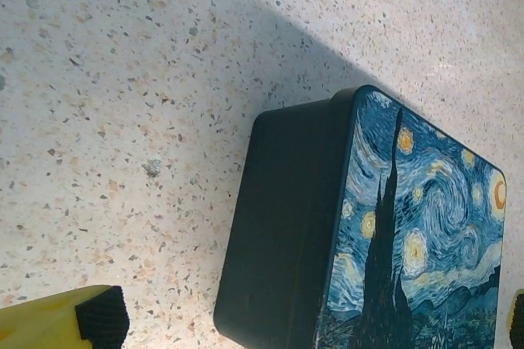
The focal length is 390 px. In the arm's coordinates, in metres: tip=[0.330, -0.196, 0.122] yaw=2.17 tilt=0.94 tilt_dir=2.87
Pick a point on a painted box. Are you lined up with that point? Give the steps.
Painted box: pixel (361, 277)
Spot straight below the gripper: (134, 253)
Gap right in the image: about 0.063 m
Gap up in the image: about -0.008 m
Image right, in the arm's axes = (cos(yaw), sin(yaw)) = (cos(2.17), sin(2.17)) = (-0.564, 0.826)
Image up, in the arm's axes = (-sin(yaw), cos(yaw)) = (-0.826, -0.564)
Move = gap right * image right + gap up * image up = 0.063 * (-0.564, 0.826) + (-0.008) * (-0.826, -0.564) = (-0.029, 0.057) m
New position = tip + move = (0.330, -0.196) + (-0.029, 0.057) = (0.301, -0.139) m
Distance to move = sqrt((-0.029)^2 + 0.057^2) = 0.064 m
Lined up (within 0.02 m)? 0.064 >= 0.02, so no
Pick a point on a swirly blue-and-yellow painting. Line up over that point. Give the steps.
Swirly blue-and-yellow painting: pixel (410, 307)
Spot straight below the gripper: (134, 253)
Gap right in the image: about 0.101 m
Gap up in the image: about -0.028 m
Image right, in the arm's axes = (cos(yaw), sin(yaw)) = (cos(2.17), sin(2.17)) = (-0.564, 0.826)
Image up, in the arm's axes = (-sin(yaw), cos(yaw)) = (-0.826, -0.564)
Move = gap right * image right + gap up * image up = 0.101 * (-0.564, 0.826) + (-0.028) * (-0.826, -0.564) = (-0.034, 0.099) m
New position = tip + move = (0.330, -0.196) + (-0.034, 0.099) = (0.296, -0.097) m
Distance to move = sqrt((-0.034)^2 + 0.099^2) = 0.105 m
Lined up already (within 0.02 m)? 0.105 >= 0.02, so no
